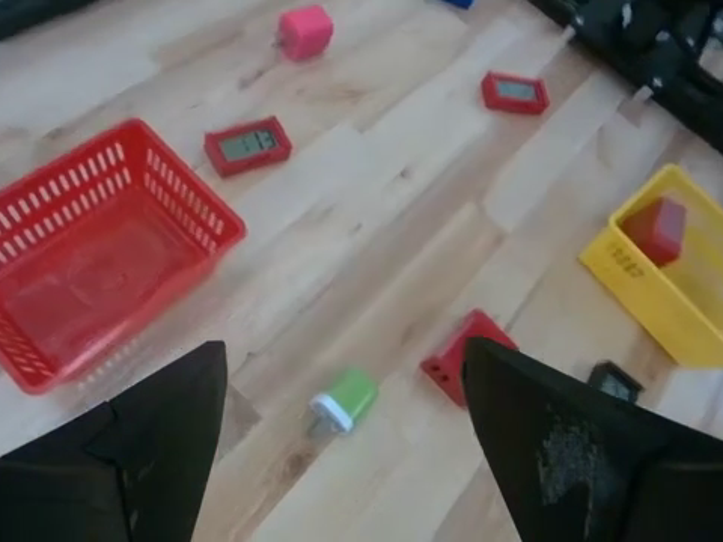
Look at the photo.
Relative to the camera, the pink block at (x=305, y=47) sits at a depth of 44.2 centimeters.
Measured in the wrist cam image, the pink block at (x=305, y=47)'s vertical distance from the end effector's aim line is 10.0 centimeters up.
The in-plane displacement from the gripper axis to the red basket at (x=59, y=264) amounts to 17.8 centimeters left and 4.9 centimeters down.
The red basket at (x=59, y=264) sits 28.3 centimeters from the gripper's fingertips.
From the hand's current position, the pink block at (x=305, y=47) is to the left.
